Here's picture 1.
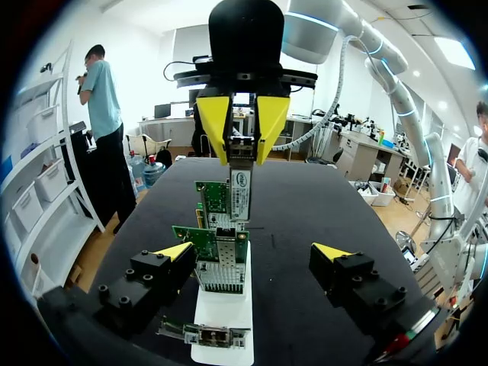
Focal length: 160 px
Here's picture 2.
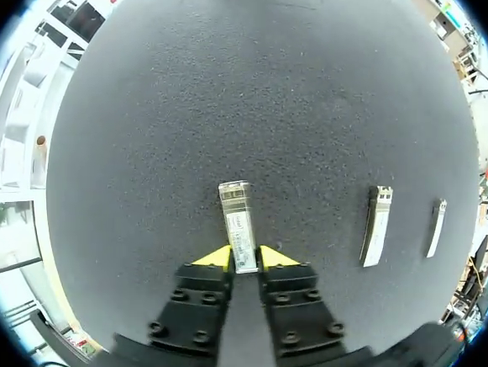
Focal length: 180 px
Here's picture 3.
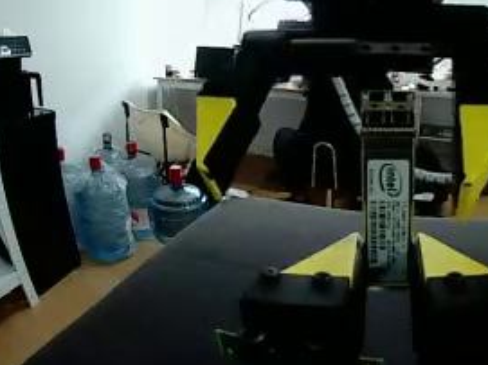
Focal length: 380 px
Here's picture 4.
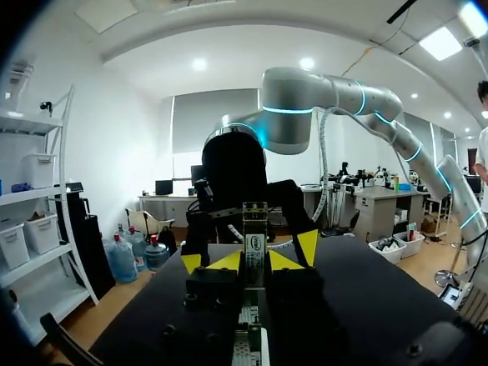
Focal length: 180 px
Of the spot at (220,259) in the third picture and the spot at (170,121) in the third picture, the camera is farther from the spot at (170,121) in the third picture.
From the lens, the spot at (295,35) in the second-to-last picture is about 7.5in away.
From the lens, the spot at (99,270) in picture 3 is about 66.7in away.
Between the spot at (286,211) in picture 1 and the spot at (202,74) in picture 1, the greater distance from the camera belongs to the spot at (286,211) in picture 1.
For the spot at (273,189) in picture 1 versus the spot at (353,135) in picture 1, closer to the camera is the spot at (273,189) in picture 1.
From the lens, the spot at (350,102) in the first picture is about 91.0in away.
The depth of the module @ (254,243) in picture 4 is 4.1in.
